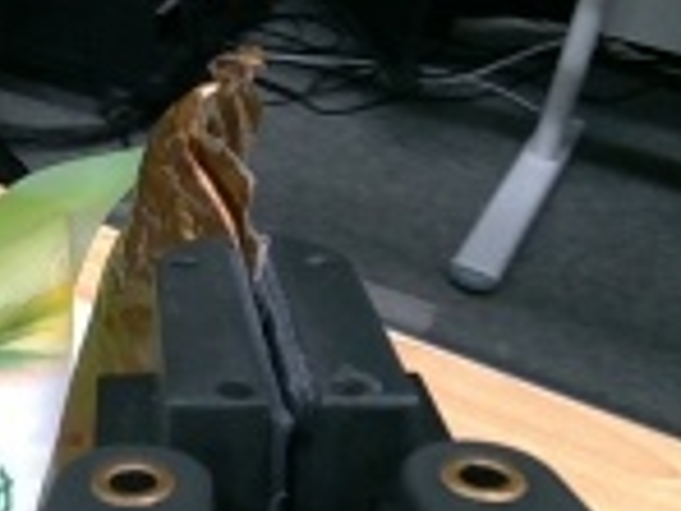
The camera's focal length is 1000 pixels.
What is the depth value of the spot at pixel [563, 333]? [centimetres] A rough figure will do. 146 centimetres
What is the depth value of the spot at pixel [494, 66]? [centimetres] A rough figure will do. 192 centimetres
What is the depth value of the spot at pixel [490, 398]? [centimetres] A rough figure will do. 45 centimetres
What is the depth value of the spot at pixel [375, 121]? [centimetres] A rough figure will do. 182 centimetres
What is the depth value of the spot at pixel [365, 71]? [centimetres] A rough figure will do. 194 centimetres
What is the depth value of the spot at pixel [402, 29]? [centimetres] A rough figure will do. 173 centimetres
